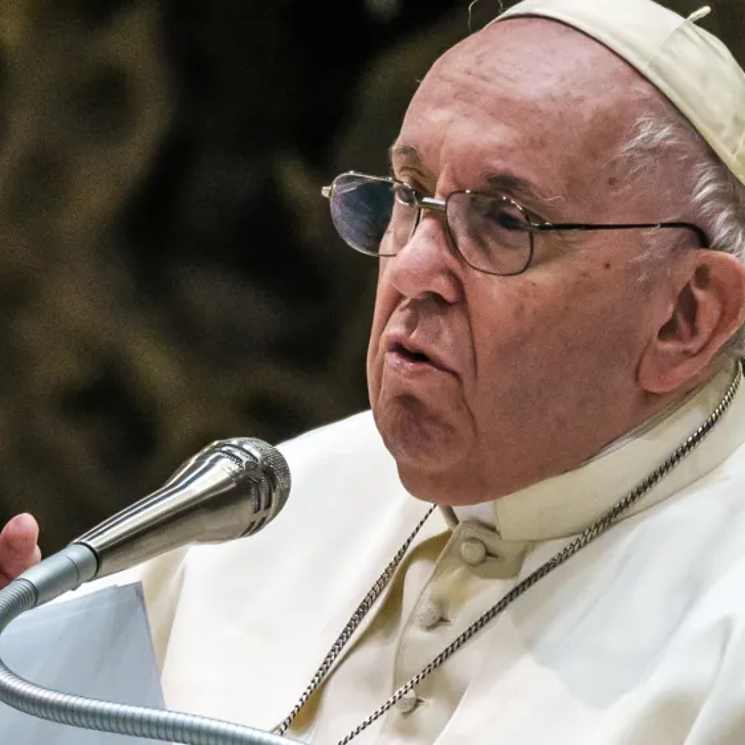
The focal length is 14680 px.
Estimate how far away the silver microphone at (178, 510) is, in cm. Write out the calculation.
Edges: (74, 541), (289, 469)
Actual size parallel to the image plane ~ 11.3 cm
Size in the image = sqrt((289 - 74)**2 + (541 - 469)**2) = 227 px
Depth = focal length * actual size / size in the image = 14680 * 11.3 / 227 = 730.8 cm
